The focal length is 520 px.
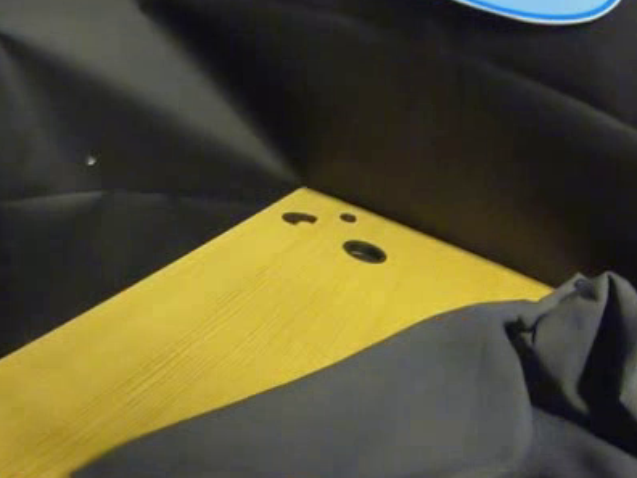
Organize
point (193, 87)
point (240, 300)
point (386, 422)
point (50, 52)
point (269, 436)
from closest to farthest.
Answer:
point (269, 436) < point (386, 422) < point (240, 300) < point (50, 52) < point (193, 87)

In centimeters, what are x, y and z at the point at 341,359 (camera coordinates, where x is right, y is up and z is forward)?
(2.2, -10.5, 39.6)

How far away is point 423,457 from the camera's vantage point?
307 mm

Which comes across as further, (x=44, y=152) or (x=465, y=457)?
(x=44, y=152)

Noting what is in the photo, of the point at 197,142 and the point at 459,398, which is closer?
the point at 459,398

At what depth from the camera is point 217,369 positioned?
1.122 feet

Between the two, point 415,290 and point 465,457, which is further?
point 415,290

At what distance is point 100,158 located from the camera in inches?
24.76

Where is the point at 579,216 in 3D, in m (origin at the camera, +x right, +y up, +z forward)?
(0.333, 0.035, 0.588)

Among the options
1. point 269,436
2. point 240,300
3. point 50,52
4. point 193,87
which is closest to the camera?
point 269,436

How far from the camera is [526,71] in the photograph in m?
0.518

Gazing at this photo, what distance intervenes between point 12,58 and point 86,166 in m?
0.193

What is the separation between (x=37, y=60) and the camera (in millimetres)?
524

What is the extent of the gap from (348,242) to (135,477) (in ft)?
1.356

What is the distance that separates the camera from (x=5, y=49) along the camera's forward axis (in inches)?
19.42

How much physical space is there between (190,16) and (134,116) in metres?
0.175

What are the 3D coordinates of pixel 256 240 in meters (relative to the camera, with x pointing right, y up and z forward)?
(-0.066, -0.002, 0.546)

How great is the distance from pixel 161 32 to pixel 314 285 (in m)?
0.423

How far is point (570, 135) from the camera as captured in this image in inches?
21.16

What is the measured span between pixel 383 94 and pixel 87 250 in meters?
0.467

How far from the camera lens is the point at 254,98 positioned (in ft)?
2.211

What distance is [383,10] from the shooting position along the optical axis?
0.538 metres

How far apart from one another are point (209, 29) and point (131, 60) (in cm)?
11.6
